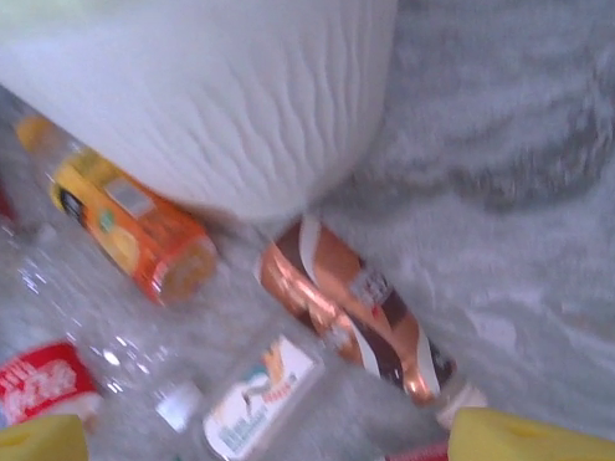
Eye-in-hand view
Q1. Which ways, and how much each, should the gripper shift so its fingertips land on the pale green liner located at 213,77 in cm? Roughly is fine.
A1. Left by 2cm, then up by 5cm, then forward by 13cm.

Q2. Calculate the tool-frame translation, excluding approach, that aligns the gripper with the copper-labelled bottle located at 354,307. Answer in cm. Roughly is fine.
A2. Right by 5cm, then down by 8cm.

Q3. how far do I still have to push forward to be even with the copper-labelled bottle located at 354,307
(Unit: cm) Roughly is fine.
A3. 18cm.

